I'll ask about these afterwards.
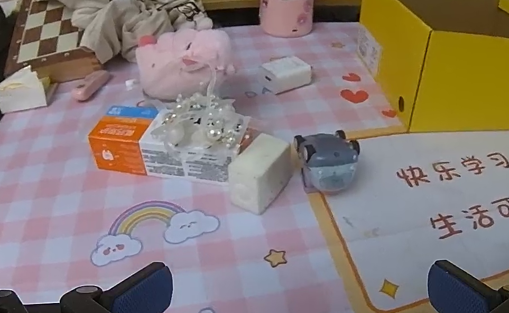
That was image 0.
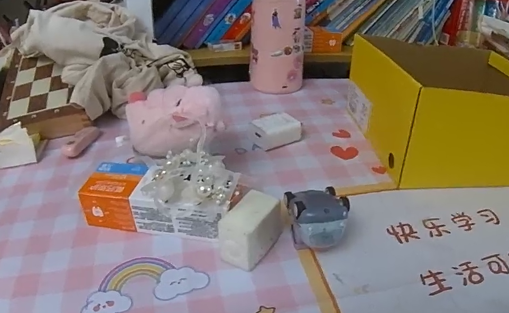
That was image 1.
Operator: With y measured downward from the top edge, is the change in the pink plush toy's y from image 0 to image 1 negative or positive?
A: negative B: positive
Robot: B: positive
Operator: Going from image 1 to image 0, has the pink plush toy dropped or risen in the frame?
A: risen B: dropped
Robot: A: risen
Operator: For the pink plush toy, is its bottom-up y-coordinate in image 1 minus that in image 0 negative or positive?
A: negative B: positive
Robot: A: negative
